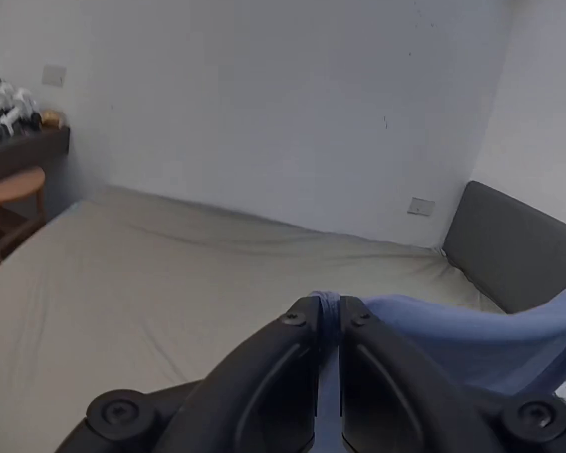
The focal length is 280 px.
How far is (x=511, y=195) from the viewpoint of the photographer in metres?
1.138

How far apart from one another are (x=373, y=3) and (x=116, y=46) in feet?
4.243

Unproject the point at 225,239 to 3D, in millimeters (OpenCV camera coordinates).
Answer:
(-245, 59, 1194)

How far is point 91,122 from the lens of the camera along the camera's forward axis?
1.196 meters

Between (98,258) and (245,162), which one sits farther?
(245,162)

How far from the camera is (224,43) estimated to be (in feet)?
3.572

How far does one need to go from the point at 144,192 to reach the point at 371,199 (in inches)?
47.29

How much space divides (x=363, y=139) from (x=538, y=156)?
0.930 meters

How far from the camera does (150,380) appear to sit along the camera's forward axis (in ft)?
1.812

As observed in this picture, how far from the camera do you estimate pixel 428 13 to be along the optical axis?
1035 mm

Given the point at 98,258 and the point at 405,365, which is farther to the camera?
the point at 98,258

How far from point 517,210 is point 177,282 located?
1485 millimetres

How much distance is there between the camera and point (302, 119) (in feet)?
4.158

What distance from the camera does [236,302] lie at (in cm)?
88.1

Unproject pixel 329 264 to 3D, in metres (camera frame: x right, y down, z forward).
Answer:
(0.200, 0.169, 1.220)

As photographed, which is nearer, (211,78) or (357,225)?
(211,78)

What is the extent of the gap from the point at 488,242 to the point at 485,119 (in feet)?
2.456

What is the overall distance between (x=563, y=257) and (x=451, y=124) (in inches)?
36.95

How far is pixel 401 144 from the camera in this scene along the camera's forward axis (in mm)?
1344

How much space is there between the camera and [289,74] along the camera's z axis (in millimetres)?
1170

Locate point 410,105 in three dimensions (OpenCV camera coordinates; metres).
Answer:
(0.653, -0.618, 1.256)
